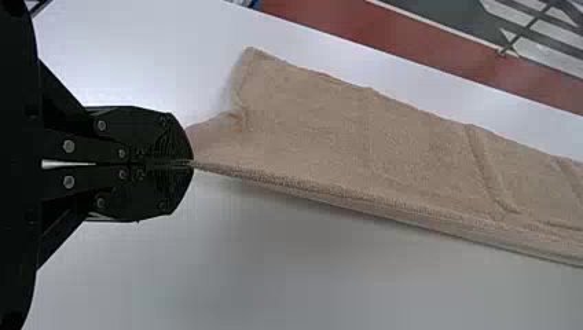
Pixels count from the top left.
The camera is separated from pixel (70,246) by 235 mm.
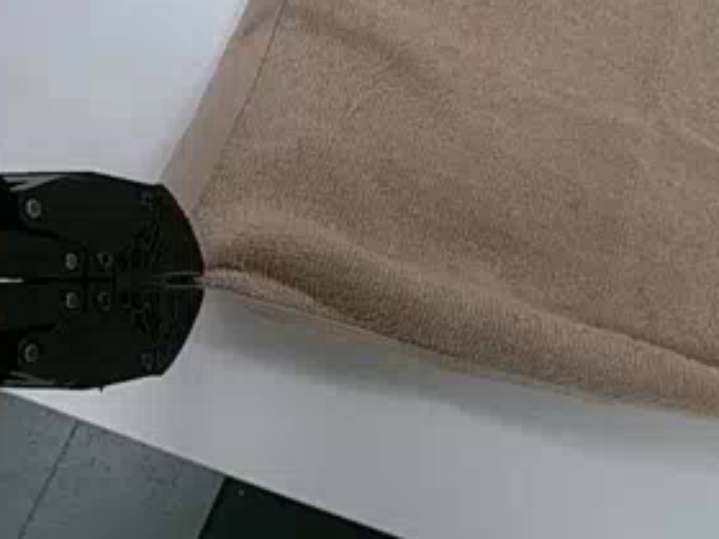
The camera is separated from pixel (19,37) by 235 mm.
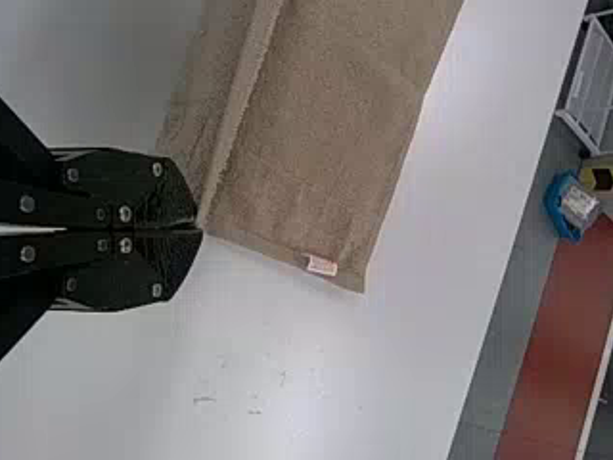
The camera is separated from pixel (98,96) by 279 mm.
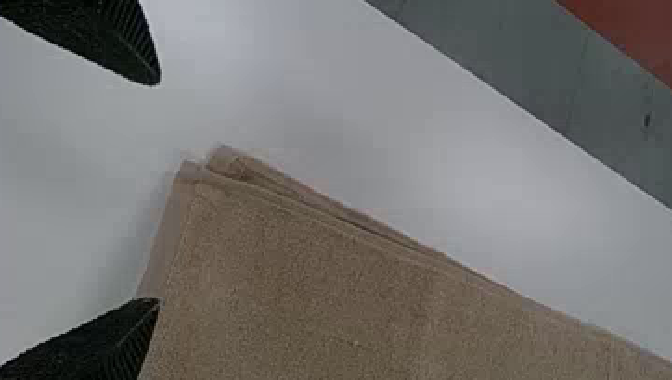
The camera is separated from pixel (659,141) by 1867 mm.
